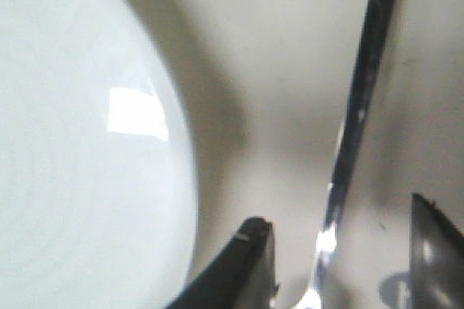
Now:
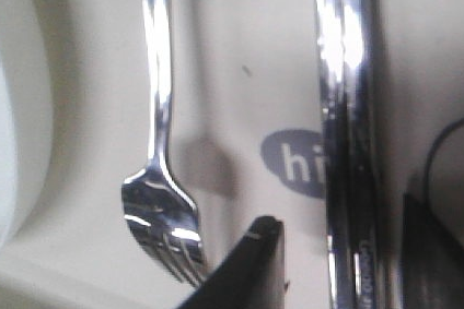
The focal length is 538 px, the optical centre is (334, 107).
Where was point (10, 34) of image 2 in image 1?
[198, 196]
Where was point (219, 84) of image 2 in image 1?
[355, 236]
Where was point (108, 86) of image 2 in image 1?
hidden
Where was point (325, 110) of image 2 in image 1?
hidden
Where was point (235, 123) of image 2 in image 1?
[362, 266]
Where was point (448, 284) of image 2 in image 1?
on the gripper
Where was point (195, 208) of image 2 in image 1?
out of view
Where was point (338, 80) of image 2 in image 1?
hidden
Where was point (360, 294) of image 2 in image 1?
out of view
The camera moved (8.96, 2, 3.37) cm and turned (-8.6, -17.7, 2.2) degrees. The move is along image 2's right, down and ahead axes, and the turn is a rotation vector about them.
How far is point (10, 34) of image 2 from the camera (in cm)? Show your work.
Same point in image 1: (198, 196)
Lens distortion: small
With the camera's turn undone = (198, 196) rotated by (8.6, 17.7, -2.2) degrees = (370, 114)
Disparity in x = 370 - 10 = 360 px
Pixels from centre = 370 - 334 = 36 px
Depth = (focal length * move right - pixels from centre * move ahead) / disparity = (538 * 8.96 - 36 * 3.37) / 360 = (4820.48 - 121.32) / 360 = 4699.16 / 360 = 13.1 cm
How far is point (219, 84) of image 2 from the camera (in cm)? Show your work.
Same point in image 1: (355, 236)
Lens distortion: small
With the camera's turn undone = (355, 236) rotated by (8.6, 17.7, -2.2) degrees = (530, 154)
Disparity in x = 530 - 219 = 311 px
Pixels from centre = 530 - 334 = 196 px
Depth = (focal length * move right - pixels from centre * move ahead) / disparity = (538 * 8.96 - 196 * 3.37) / 311 = (4820.48 - 660.52) / 311 = 4159.96 / 311 = 13.4 cm
